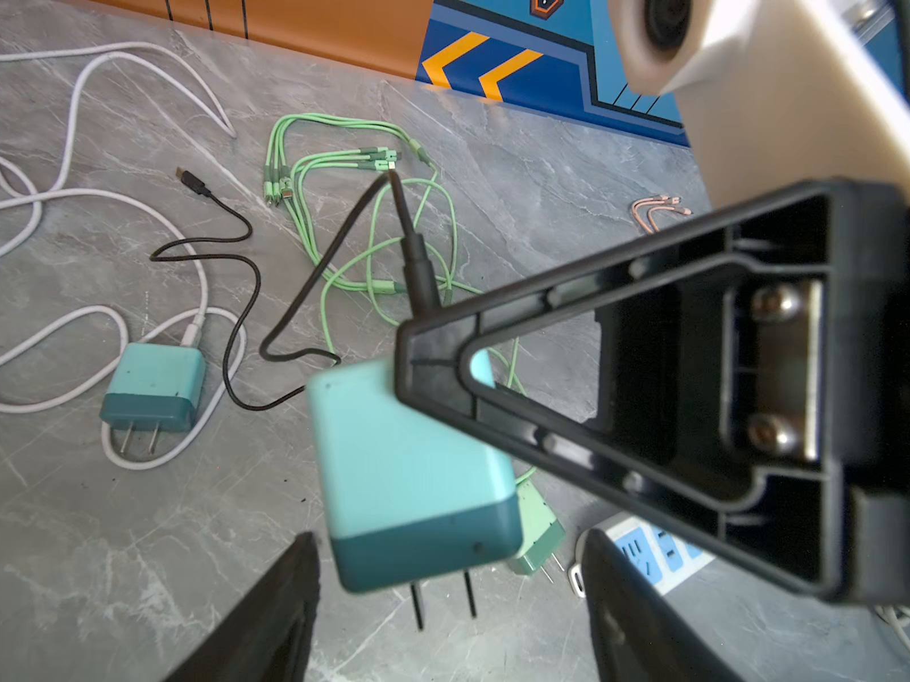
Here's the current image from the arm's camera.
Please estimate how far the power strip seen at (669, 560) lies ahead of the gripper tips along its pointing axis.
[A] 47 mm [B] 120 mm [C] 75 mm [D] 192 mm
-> B
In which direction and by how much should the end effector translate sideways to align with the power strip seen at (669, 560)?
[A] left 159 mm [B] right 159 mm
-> B
